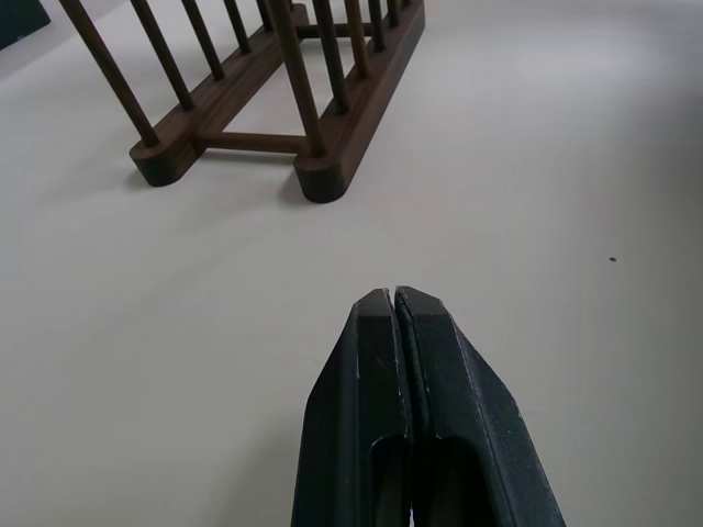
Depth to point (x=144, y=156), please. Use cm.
23.0

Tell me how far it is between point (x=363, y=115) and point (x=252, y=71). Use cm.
11.5

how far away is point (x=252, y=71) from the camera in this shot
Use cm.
29.3

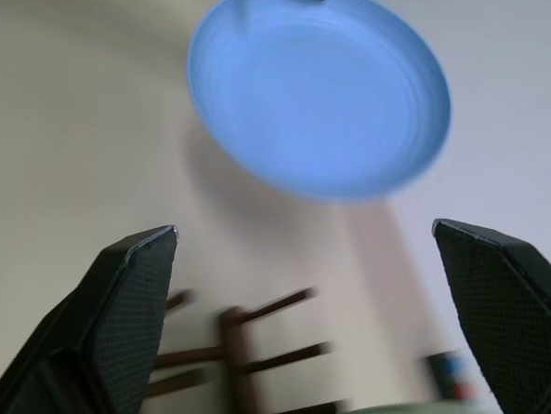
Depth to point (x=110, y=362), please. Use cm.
6.2

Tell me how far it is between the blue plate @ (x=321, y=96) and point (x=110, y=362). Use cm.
26.8

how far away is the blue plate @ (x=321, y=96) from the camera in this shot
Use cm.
29.5

